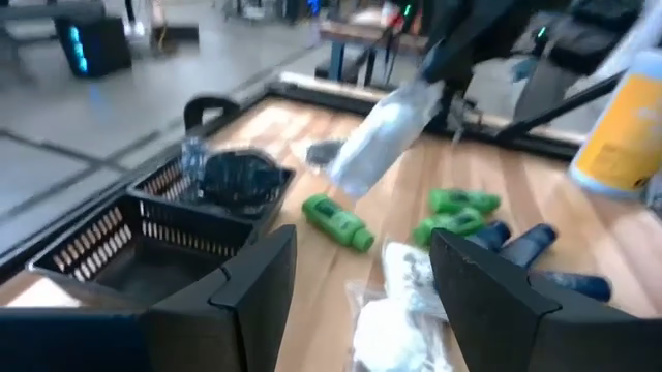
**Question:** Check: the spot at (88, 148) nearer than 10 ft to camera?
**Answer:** Yes.

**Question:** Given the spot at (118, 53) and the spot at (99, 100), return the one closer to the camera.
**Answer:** The spot at (99, 100).

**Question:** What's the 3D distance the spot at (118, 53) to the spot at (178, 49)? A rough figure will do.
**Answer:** About 4 ft.

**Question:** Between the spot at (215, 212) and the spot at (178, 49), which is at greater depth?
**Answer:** The spot at (178, 49).

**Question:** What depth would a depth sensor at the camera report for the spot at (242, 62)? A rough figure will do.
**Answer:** About 14 ft.

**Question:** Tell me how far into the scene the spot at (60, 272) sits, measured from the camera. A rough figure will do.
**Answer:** About 1 ft.

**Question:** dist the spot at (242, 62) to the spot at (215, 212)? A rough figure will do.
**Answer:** About 15 ft.

